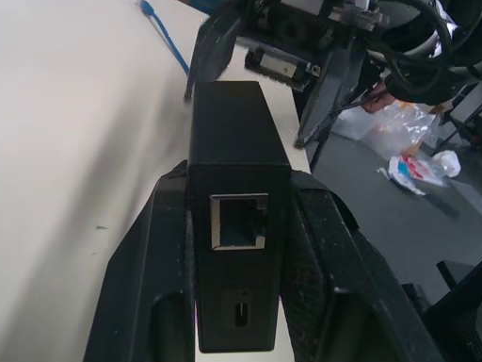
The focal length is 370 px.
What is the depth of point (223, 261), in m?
0.079
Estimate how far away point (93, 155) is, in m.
0.248
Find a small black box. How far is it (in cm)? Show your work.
Position in the image: (239, 168)
Opposite edges: (192, 217), (285, 217)
Apparent span = 285 - 192 = 93 px
Actual span ~ 1.9 cm
Distance = focal length * actual span / apparent span = 370 * 1.9 / 93 = 7.6 cm
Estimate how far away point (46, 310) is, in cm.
16.2
